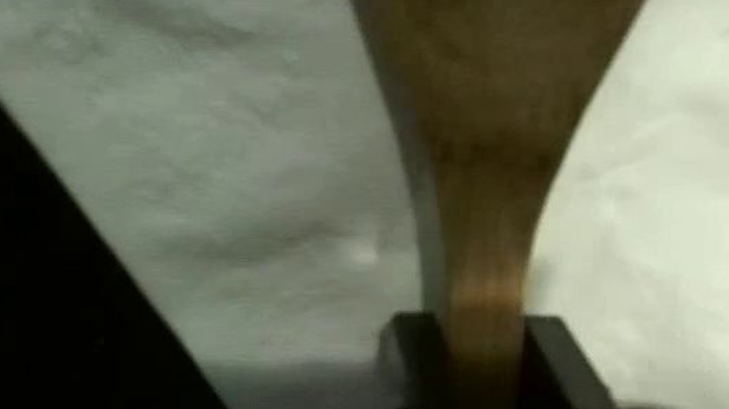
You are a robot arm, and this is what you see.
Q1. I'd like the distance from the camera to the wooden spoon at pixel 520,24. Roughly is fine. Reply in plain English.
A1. About 14 centimeters from the camera.

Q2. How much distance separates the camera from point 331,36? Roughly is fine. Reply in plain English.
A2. Roughly 15 centimeters from the viewpoint.

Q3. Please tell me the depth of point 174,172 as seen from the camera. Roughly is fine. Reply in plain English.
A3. The depth is 16 centimeters.

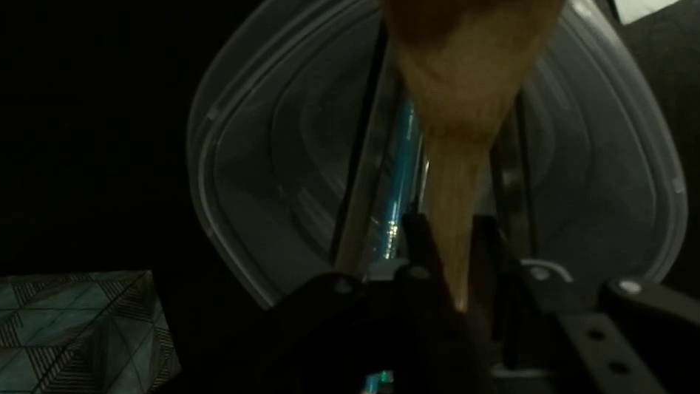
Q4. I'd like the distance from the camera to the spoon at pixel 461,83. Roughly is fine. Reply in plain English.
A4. About 13 centimeters from the camera.

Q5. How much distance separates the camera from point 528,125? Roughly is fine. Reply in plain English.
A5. Roughly 25 centimeters from the viewpoint.

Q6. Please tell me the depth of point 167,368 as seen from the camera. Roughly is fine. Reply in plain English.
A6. The depth is 33 centimeters.

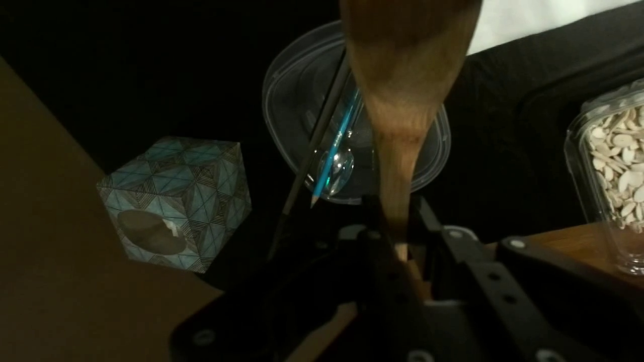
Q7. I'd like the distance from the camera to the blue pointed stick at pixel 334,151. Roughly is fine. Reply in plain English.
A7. About 36 centimeters from the camera.

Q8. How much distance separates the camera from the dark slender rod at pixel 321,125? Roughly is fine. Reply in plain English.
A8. Roughly 33 centimeters from the viewpoint.

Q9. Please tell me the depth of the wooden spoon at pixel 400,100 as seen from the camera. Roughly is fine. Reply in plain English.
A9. The depth is 14 centimeters.

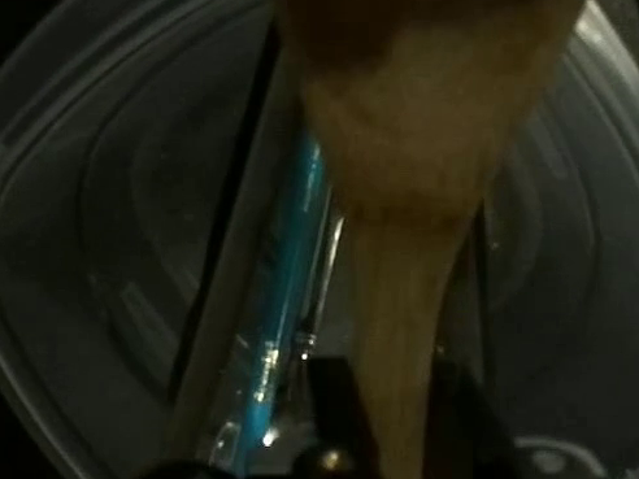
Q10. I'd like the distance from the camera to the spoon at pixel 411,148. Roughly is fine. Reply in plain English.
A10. About 15 centimeters from the camera.

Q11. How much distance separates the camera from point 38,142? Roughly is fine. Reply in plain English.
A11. Roughly 20 centimeters from the viewpoint.

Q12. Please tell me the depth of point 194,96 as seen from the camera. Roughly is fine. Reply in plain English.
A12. The depth is 28 centimeters.

